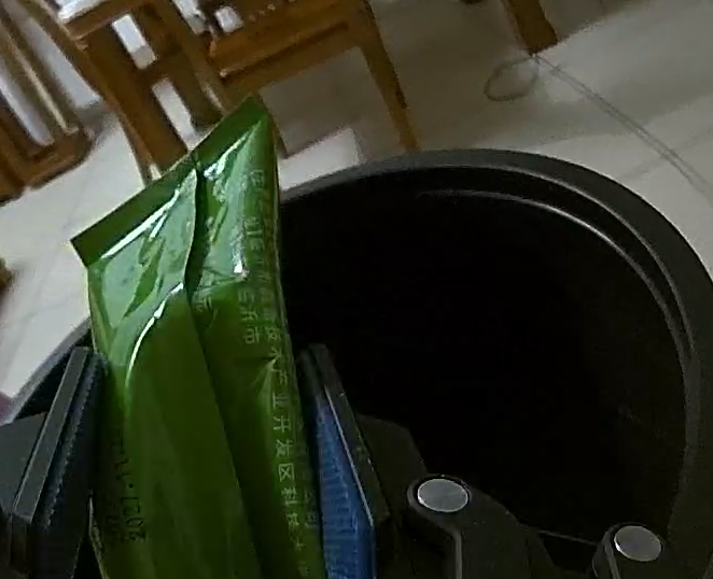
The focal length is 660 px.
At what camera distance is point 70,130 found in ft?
10.52

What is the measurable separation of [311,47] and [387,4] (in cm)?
167.8

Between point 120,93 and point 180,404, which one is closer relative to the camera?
point 180,404

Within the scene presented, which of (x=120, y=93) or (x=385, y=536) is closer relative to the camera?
(x=385, y=536)

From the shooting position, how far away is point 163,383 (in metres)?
0.11

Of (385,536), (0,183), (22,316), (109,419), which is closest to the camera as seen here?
(385,536)

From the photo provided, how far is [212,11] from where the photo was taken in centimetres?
253.4

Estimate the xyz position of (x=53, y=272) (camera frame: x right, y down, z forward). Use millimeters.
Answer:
(-1090, -48, 2245)

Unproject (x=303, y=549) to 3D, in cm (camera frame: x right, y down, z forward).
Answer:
(-0.7, 4.3, 10.6)

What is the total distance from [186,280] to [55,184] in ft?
10.76

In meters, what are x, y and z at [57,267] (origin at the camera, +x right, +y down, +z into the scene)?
(-1.087, -0.069, 2.275)

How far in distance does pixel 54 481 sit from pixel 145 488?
1.9 cm

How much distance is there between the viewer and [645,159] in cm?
143.0

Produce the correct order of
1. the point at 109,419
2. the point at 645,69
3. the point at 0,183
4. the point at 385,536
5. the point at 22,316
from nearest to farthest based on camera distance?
1. the point at 385,536
2. the point at 109,419
3. the point at 645,69
4. the point at 22,316
5. the point at 0,183

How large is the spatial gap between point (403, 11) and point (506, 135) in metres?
1.41

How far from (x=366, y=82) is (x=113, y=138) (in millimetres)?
1519

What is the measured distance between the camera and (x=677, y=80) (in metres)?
1.59

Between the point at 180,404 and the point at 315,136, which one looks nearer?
the point at 180,404

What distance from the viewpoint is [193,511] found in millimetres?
107

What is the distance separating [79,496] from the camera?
9.8cm

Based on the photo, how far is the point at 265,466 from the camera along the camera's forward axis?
4.43 inches

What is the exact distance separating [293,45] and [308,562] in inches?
62.71

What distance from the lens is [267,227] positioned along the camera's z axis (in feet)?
0.44
